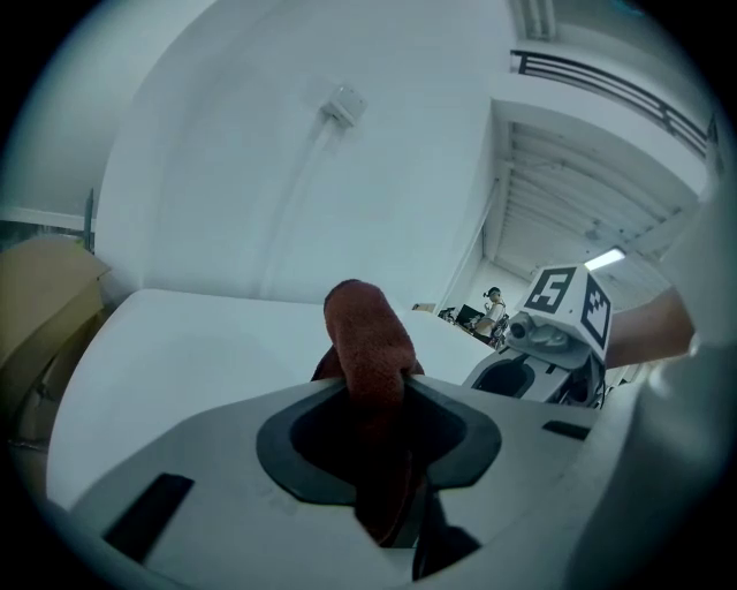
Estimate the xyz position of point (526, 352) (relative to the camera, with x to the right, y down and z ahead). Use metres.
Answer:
(0.168, 0.064, 0.145)

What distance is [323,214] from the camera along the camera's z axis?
418mm

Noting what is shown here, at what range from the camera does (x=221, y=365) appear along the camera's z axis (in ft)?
0.574

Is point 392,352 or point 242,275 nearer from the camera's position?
point 392,352

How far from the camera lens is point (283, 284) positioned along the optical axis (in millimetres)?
425

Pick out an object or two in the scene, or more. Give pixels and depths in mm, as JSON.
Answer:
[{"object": "red-brown cloth", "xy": [365, 339], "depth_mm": 86}]

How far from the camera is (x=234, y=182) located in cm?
24.3

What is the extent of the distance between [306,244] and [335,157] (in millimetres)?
232

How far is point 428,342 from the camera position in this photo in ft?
1.821

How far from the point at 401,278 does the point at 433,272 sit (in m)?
0.484

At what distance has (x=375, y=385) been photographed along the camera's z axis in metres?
0.076

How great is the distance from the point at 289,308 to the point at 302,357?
0.545ft

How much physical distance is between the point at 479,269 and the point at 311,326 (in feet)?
17.010

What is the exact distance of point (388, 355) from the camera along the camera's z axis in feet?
0.276

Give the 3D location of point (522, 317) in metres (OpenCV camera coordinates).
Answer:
(0.167, 0.027, 0.156)

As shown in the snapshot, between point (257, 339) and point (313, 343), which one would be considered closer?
point (257, 339)

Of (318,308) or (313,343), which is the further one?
(318,308)

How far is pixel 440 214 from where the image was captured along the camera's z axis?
91.4 cm
